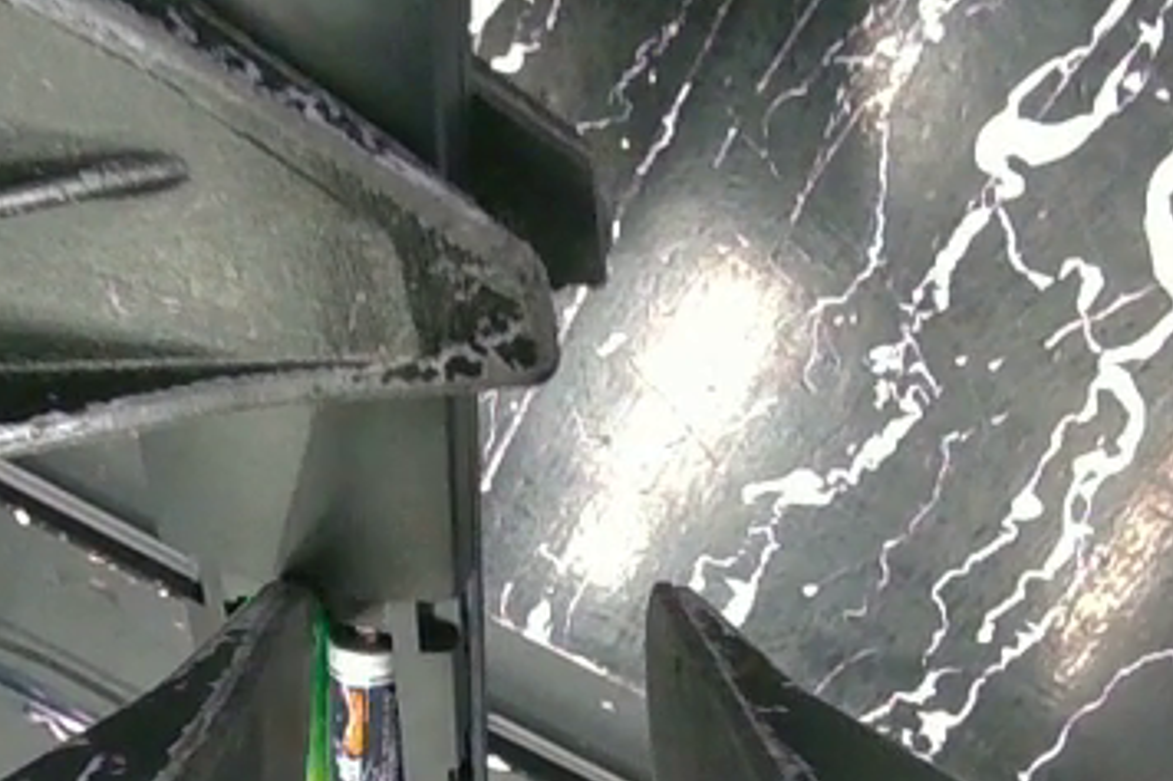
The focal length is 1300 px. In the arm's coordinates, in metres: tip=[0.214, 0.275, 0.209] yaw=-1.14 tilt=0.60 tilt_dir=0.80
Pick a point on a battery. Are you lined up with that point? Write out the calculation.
Battery: at (360, 660)
Where the gripper would land, going straight down: (488, 615)
Gap right in the picture ≈ -0.015 m
Gap up in the picture ≈ -0.007 m
Picture right, in the arm's axes = (cos(yaw), sin(yaw)) = (cos(-1.14), sin(-1.14)) = (0.418, -0.909)
Picture up, in the arm's axes = (-sin(yaw), cos(yaw)) = (0.909, 0.418)
Move = gap right × picture right + gap up × picture up = -0.015 × (0.418, -0.909) + (-0.007) × (0.909, 0.418) = (-0.013, 0.011) m
New position = tip + move = (0.214, 0.275) + (-0.013, 0.011) = (0.201, 0.286) m
Length of the move = √((-0.013)² + 0.011²) = 0.017 m
Lined up (within 0.02 m)? 0.017 < 0.02, so yes
